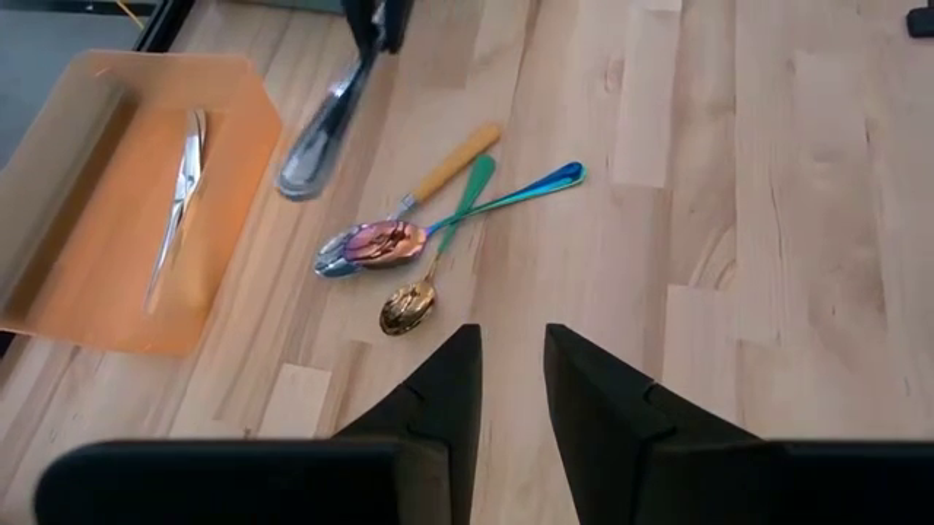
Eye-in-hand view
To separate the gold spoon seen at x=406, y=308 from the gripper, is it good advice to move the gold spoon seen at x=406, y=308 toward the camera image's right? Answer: no
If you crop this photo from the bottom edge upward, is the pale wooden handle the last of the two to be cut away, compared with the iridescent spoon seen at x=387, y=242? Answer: yes
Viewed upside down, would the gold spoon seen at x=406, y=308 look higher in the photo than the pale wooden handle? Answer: yes
